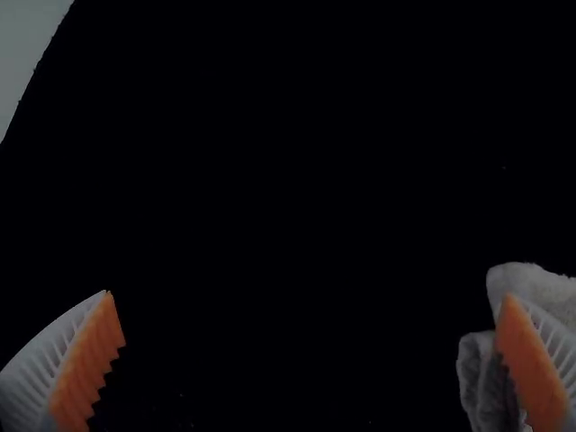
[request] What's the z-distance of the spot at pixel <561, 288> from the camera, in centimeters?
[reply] around 21.9 cm
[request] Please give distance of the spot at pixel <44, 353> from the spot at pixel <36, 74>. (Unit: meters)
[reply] around 0.305 m
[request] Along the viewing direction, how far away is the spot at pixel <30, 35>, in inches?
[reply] around 14.2 in
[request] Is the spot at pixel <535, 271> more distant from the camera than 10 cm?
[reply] yes
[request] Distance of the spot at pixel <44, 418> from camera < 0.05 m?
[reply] no
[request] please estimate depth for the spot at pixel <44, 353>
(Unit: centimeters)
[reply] around 9.2 cm
